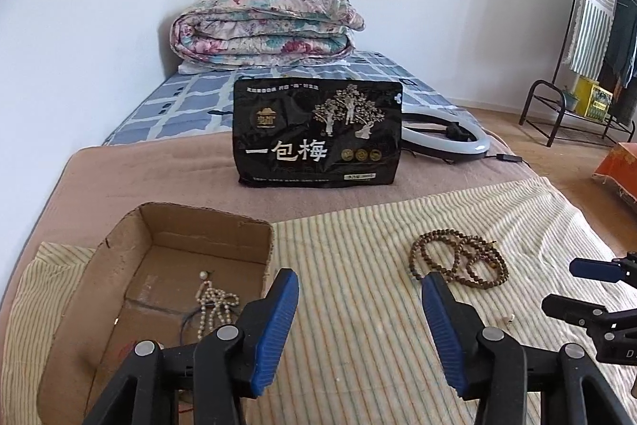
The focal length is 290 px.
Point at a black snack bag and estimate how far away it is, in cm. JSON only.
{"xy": [313, 133], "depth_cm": 39.1}
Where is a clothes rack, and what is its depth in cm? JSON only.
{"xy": [558, 105], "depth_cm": 159.2}
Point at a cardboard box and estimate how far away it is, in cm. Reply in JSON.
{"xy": [137, 289], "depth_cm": 22.8}
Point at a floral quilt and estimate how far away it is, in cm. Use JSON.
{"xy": [266, 26], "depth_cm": 89.7}
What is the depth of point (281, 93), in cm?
36.0
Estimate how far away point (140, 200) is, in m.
0.340
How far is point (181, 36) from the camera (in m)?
0.782
